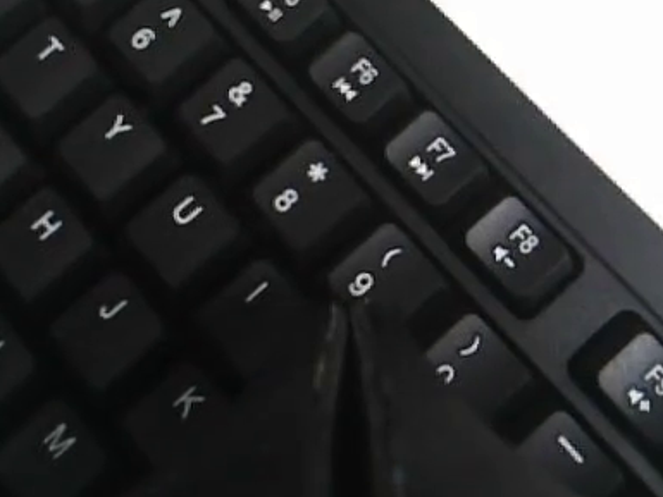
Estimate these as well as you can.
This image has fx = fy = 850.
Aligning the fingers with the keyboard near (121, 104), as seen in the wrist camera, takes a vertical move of 3 centimeters up.
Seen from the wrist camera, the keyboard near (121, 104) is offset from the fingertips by 4 centimeters left.
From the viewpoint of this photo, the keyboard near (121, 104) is 14 centimeters away.
